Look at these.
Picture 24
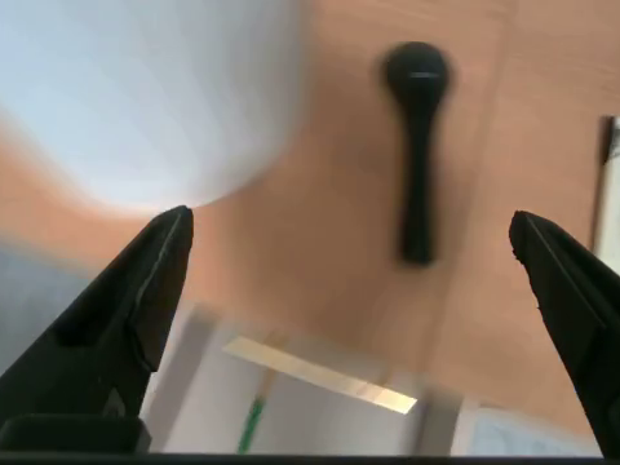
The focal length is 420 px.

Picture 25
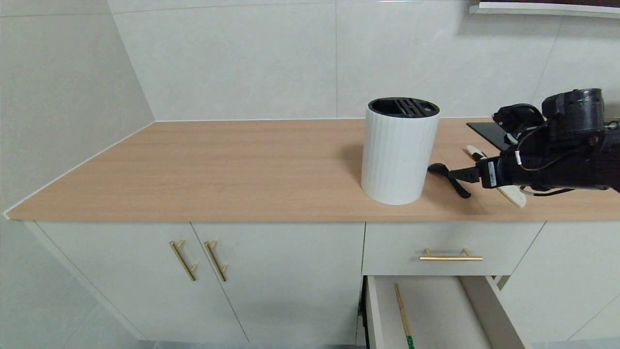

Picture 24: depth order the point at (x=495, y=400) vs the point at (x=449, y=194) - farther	The point at (x=449, y=194)
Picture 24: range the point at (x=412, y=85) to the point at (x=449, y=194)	0.07 metres
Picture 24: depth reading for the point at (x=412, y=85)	0.25 metres
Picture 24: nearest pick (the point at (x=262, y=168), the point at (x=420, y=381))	The point at (x=420, y=381)
